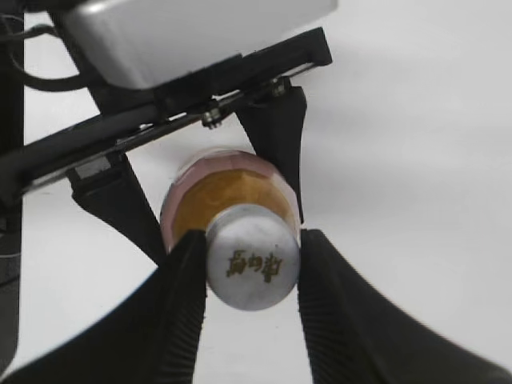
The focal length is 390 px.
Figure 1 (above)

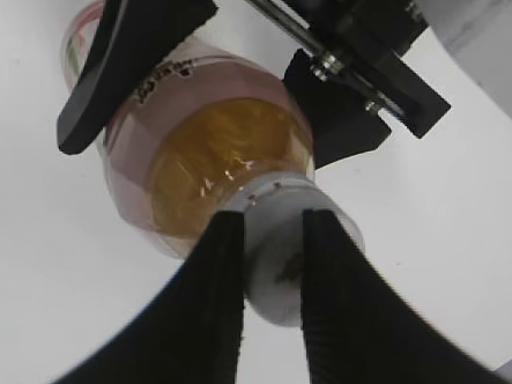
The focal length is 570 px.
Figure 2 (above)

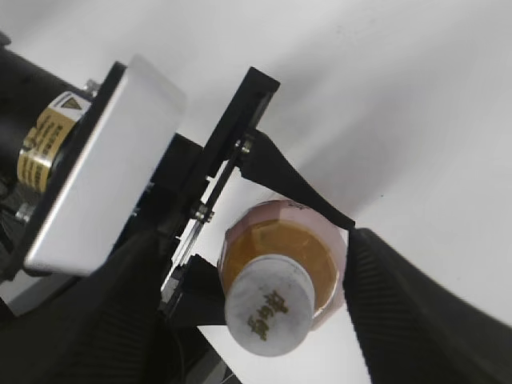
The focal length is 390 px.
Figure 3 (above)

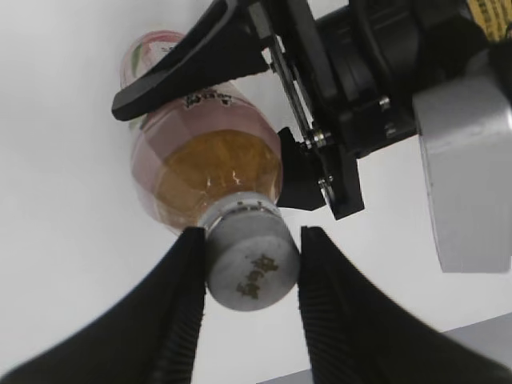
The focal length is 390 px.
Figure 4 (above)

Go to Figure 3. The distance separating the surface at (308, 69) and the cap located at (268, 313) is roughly 253 millimetres.
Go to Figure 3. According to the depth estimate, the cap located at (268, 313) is 128 millimetres from the camera.
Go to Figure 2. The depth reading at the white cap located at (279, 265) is 114 millimetres.
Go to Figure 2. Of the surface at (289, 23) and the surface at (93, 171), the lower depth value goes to the surface at (289, 23).
